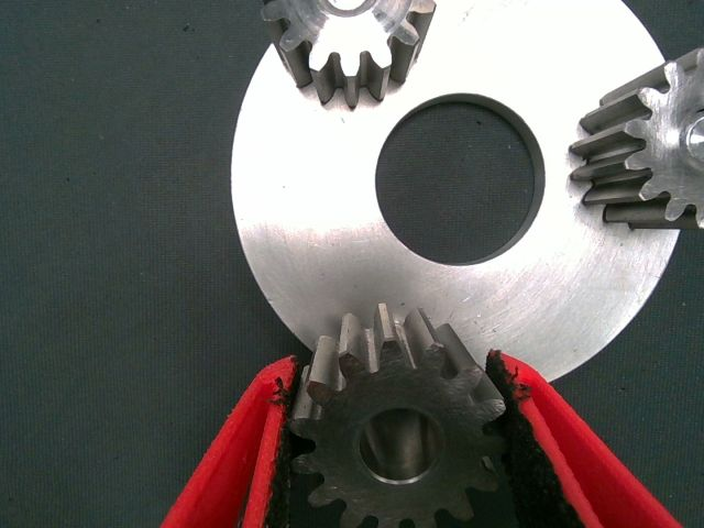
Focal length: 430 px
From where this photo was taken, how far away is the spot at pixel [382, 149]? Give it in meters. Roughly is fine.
0.13
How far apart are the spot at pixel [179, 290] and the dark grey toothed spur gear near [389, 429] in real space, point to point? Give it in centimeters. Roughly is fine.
8
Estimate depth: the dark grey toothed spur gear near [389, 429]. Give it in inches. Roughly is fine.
3
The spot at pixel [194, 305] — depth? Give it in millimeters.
135
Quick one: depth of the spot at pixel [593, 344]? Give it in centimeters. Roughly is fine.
13
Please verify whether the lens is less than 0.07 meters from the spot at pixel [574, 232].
No.
